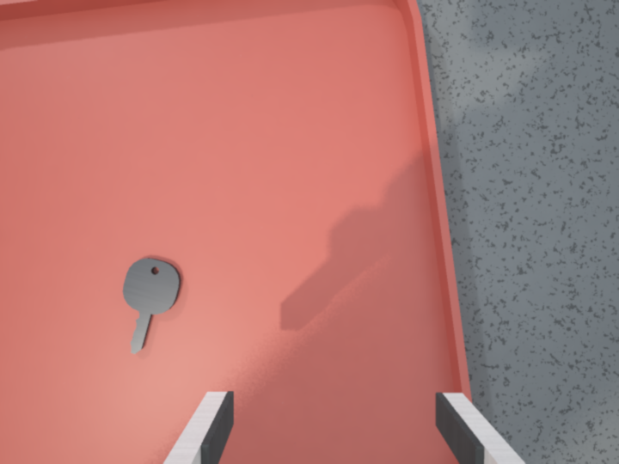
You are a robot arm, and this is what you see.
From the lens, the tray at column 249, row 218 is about 19.2 cm away.
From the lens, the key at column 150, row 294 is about 18.7 cm away.
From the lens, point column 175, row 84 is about 19.3 cm away.
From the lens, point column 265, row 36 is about 19.3 cm away.
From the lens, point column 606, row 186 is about 19.5 cm away.
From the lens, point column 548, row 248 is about 19.5 cm away.
